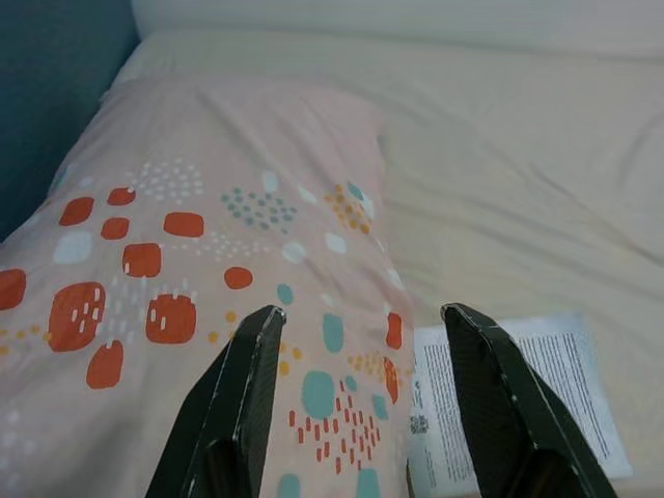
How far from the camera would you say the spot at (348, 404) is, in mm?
284
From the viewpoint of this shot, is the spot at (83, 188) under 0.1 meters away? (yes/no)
no
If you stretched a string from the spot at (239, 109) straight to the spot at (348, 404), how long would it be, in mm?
316
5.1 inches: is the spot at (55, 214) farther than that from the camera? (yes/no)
yes
